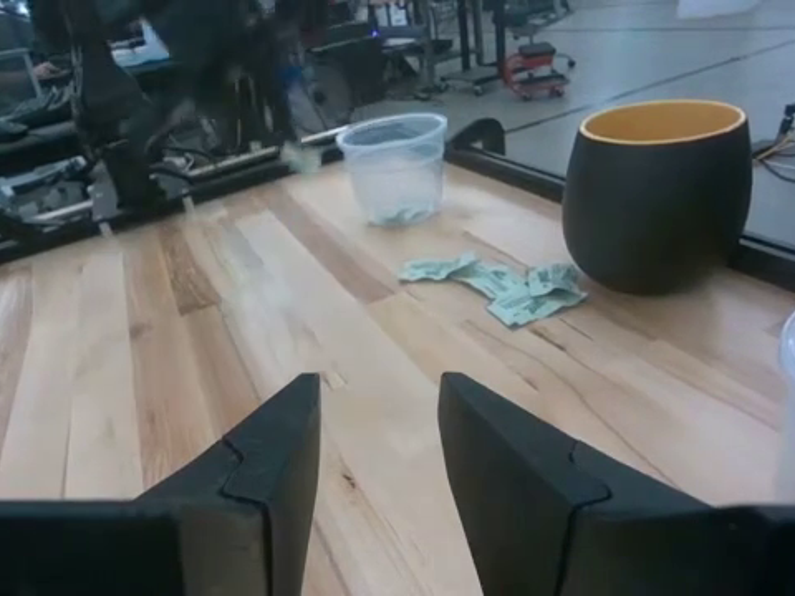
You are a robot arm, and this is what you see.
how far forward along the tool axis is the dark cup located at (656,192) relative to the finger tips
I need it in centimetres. Around 21.0cm to go.
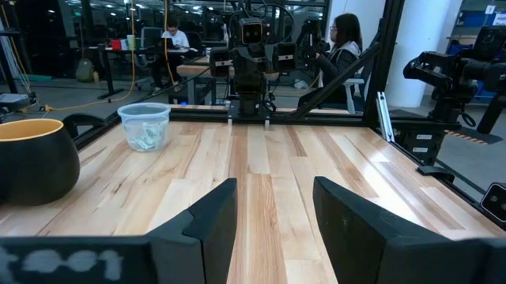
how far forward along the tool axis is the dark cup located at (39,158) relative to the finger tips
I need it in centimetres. Around 21.1cm to go.
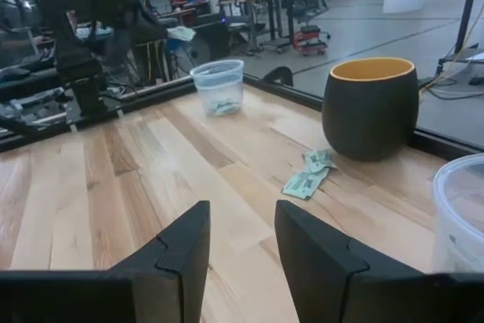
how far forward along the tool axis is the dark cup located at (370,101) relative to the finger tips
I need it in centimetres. Around 21.8cm to go.
